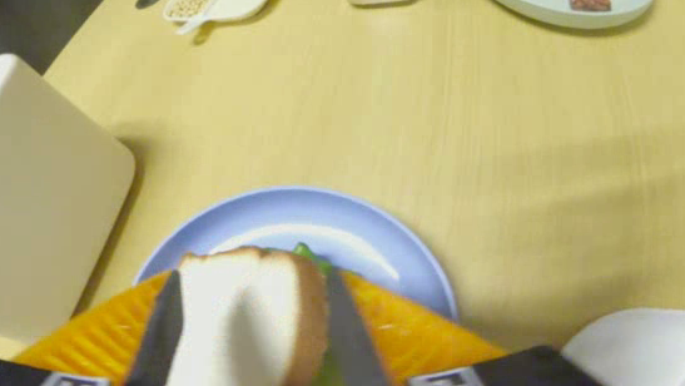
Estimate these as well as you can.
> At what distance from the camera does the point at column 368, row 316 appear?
Around 12.0cm
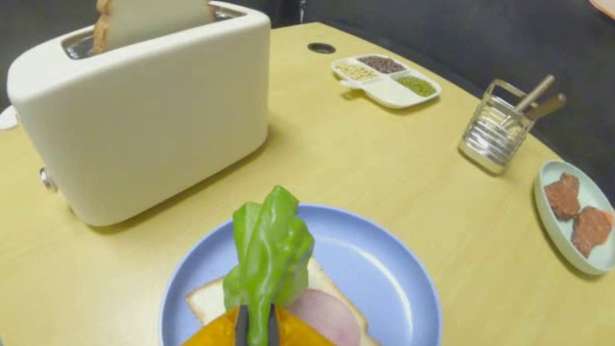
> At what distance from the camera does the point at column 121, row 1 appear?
Around 15.0cm
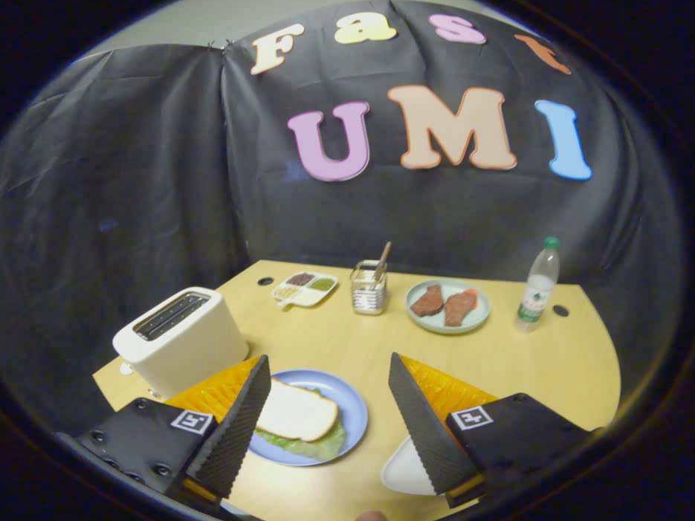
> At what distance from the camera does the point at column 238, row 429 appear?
Around 6.9cm
